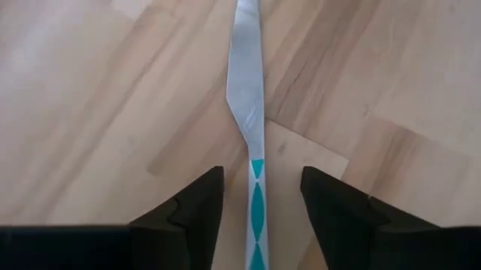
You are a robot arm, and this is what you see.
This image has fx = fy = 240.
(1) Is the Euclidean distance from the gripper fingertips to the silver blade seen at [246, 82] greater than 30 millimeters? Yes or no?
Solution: yes
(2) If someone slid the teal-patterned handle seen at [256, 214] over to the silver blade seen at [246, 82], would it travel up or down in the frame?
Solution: up
